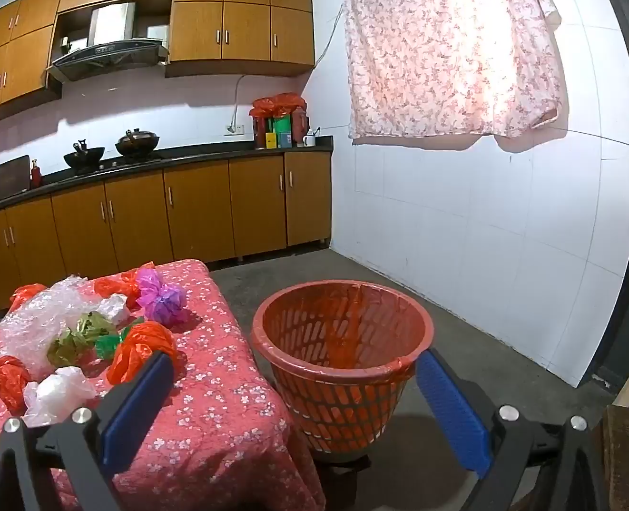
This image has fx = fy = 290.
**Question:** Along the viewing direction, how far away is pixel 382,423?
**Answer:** 16.2 inches.

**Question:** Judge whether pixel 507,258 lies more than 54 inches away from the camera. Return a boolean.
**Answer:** False

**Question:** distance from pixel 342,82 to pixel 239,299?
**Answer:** 61.5 inches.

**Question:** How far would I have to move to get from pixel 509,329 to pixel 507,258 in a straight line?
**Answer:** 12.5 inches.

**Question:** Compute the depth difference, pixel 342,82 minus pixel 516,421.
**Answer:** 66.2 inches.

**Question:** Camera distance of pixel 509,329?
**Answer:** 41.3 inches.

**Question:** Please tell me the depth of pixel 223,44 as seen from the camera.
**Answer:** 62.4 inches.

